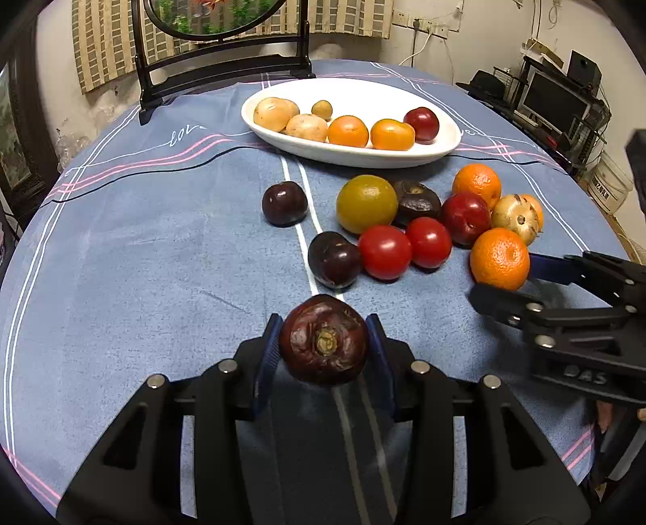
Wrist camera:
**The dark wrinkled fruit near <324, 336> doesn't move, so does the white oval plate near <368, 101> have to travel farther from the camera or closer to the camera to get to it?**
closer

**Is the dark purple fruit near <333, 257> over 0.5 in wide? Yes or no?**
yes

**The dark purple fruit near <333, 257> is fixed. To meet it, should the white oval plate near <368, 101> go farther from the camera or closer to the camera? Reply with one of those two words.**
closer

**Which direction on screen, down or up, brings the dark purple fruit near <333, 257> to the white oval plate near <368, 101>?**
up

